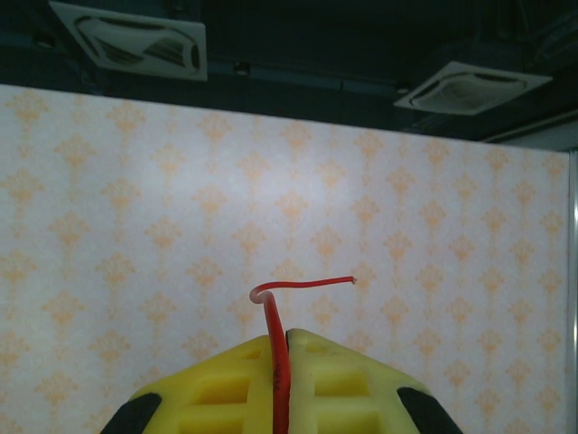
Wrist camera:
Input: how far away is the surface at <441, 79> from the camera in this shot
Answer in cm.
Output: I'd estimate 295.9 cm.
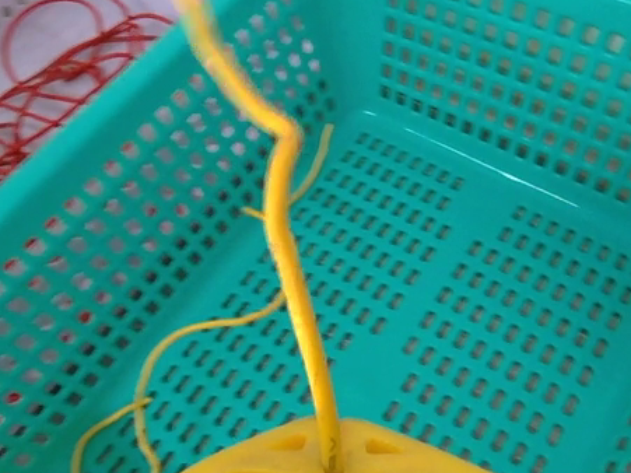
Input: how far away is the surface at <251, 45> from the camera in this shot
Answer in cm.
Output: I'd estimate 25.5 cm.
